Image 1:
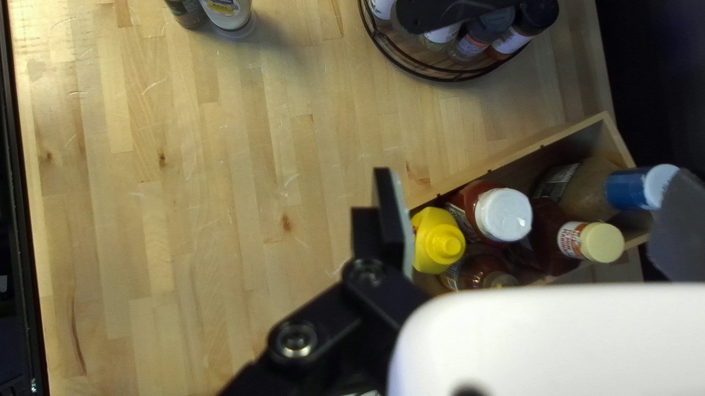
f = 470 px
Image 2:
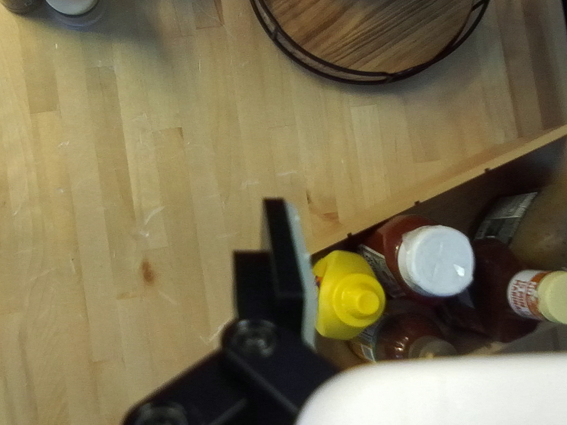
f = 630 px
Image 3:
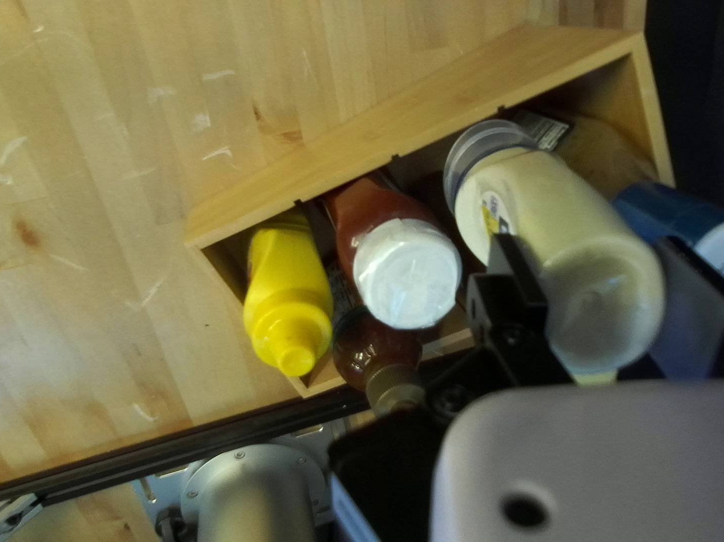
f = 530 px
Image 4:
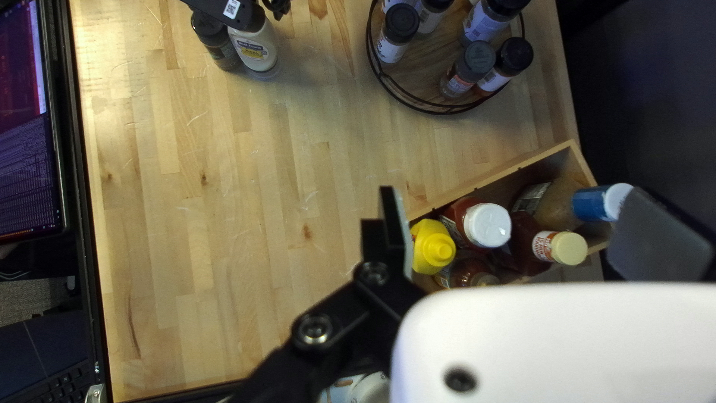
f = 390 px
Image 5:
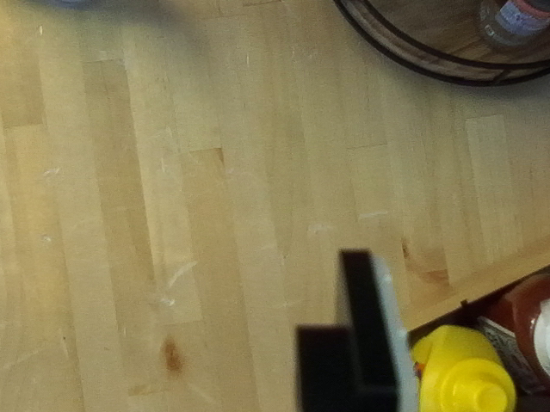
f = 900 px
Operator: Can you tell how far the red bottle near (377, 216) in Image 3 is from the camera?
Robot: 26.7 cm.
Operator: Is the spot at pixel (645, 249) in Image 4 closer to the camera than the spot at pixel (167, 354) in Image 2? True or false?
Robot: True.
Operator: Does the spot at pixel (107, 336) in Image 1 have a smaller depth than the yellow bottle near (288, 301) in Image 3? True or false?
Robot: False.
